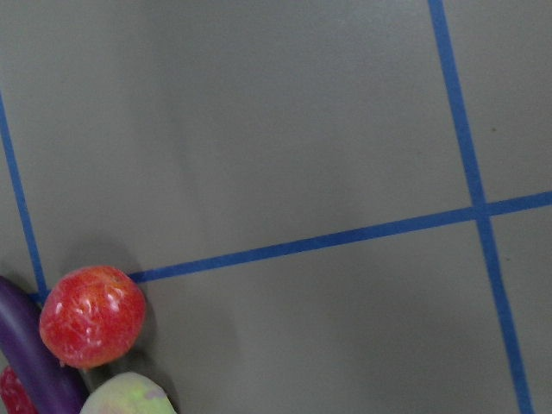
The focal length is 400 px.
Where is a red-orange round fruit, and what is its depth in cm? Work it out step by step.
Position in the image: (92, 315)
Edges: (58, 283), (127, 351)
Apparent size = √((127 − 58)² + (351 − 283)²) = 97 px
Physical size ≈ 7.6 cm
Depth = focal length × physical size ÷ apparent size = 400 × 7.6 ÷ 97 = 31.3 cm
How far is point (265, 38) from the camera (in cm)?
32.4
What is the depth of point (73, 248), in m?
0.371
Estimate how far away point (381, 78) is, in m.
0.306
